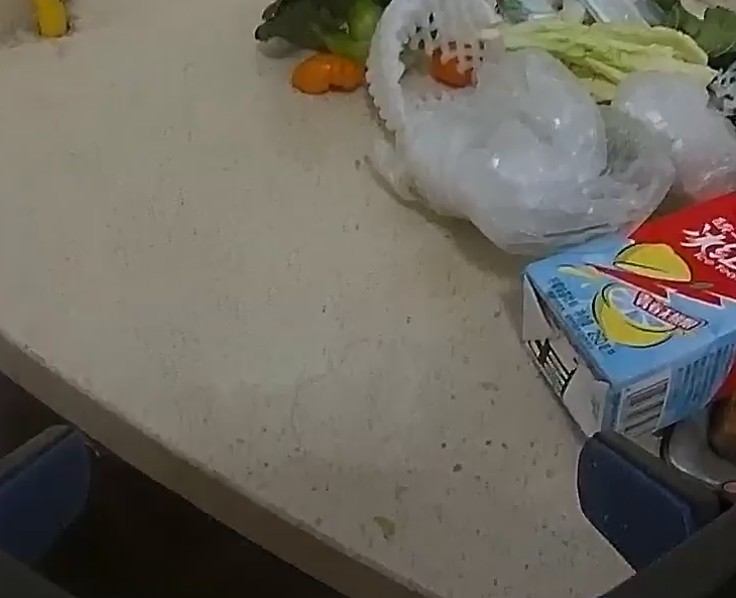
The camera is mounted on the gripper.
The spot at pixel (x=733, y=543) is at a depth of 76 mm.
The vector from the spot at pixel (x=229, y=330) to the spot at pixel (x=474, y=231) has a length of 121 mm.
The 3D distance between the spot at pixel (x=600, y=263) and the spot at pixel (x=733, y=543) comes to 198 mm.
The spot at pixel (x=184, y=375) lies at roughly 268 mm from the camera.
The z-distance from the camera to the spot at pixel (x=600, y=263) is 265 mm.
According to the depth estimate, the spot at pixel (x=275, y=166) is 354 mm from the camera.
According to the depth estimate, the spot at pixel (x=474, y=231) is 337 mm from the camera.
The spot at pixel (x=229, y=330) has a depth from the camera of 285 mm.
